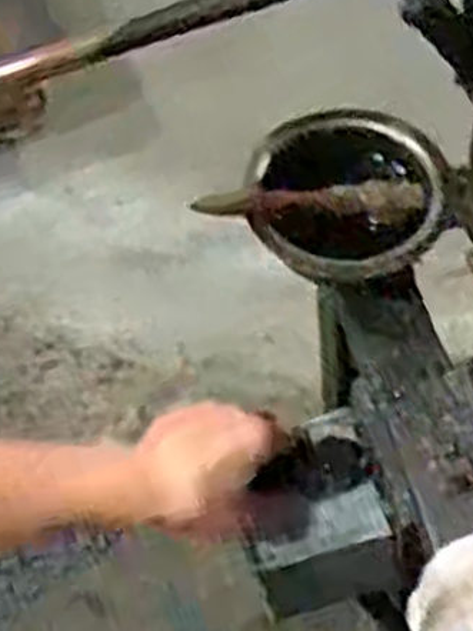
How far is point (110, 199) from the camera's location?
1734 millimetres

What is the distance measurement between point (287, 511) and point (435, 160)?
0.248 meters

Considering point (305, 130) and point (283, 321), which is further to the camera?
point (283, 321)

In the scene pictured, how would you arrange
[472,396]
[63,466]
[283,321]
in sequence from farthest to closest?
1. [283,321]
2. [472,396]
3. [63,466]

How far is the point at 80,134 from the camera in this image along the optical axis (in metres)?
1.875

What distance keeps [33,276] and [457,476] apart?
3.518 feet

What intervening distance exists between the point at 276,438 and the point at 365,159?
198 millimetres

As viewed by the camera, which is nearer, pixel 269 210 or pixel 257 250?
pixel 269 210

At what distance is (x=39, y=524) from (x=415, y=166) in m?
0.334

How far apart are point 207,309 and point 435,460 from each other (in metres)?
0.953

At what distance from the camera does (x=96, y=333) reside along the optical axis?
1.635m

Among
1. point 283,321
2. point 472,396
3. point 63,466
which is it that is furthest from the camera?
point 283,321

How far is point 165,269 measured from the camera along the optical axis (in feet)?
5.485

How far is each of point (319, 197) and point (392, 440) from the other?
162mm

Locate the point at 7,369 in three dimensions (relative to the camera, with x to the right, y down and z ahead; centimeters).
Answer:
(-33.8, 7.8, 165.6)

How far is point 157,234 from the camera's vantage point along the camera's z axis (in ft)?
5.530

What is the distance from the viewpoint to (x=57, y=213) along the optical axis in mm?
1726

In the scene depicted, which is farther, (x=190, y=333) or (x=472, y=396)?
(x=190, y=333)

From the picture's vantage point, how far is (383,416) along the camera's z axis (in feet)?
2.372

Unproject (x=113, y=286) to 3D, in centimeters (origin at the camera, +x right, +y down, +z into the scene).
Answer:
(-18.3, -4.4, 165.8)

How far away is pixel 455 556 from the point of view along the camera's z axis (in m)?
0.647

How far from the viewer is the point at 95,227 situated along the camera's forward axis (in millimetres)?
1703

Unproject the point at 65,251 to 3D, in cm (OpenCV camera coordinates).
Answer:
(-26.2, -9.7, 168.8)
